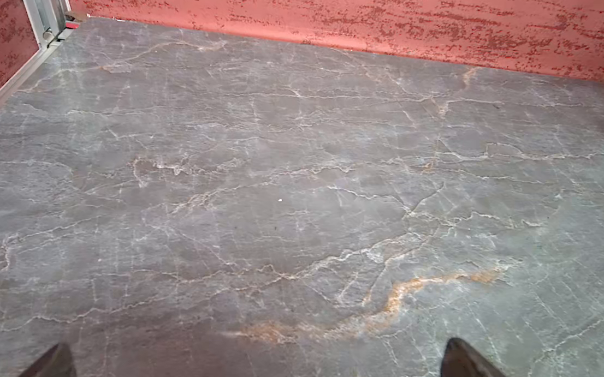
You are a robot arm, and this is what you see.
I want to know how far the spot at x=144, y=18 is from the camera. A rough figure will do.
approximately 419 mm
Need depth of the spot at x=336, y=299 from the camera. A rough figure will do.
approximately 222 mm
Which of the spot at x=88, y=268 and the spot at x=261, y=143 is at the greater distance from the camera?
the spot at x=261, y=143
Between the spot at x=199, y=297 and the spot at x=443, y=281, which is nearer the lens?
the spot at x=199, y=297
